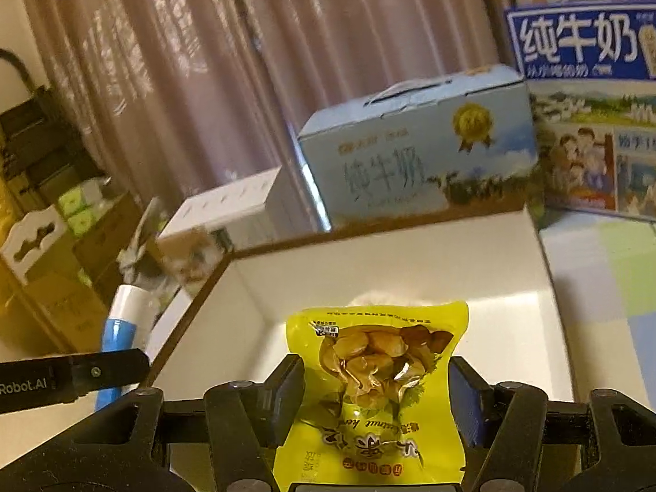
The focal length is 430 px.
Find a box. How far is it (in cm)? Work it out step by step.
Pixel: (425, 145)
Edges: (309, 168), (534, 136)
Span in pixels = √((534 - 309)² + (168 - 136)²) = 227 px
Physical span ≈ 27.4 cm
Distance = focal length × physical span / span in pixels = 430 × 27.4 / 227 = 51.9 cm
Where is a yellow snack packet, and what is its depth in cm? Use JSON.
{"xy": [374, 421], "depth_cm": 14.0}
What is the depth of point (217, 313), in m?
0.456
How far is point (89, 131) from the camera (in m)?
1.569
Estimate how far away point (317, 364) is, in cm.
15.4
